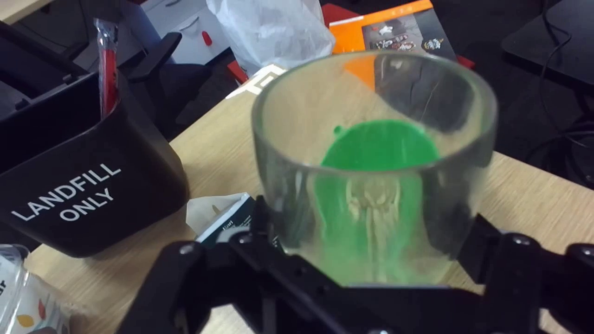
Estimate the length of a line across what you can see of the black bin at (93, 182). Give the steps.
Actual size: about 19.2 cm
Edge pixels: (41, 97), (116, 241)
Apparent size = sqrt((116 - 41)^2 + (241 - 97)^2) = 162 px
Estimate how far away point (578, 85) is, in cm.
35.3
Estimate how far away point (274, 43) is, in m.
0.715
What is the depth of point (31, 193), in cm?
33.4
